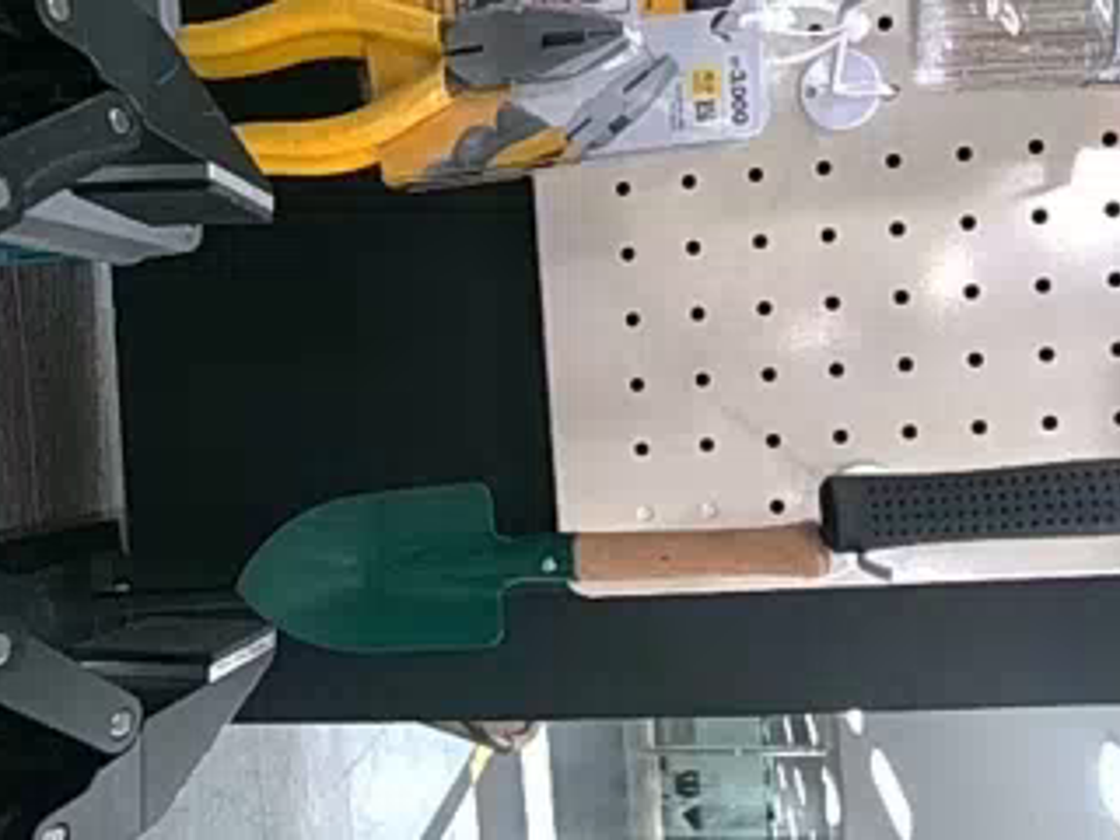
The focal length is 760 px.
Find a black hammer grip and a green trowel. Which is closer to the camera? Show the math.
Black hammer grip: at (1055, 505), depth ~ 23.3 cm
Green trowel: at (393, 568), depth ~ 28.4 cm
Compare the depths: 23.3 < 28.4
Answer: black hammer grip
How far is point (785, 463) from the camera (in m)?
0.332
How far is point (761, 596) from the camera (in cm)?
36.8
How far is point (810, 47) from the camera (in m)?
0.322
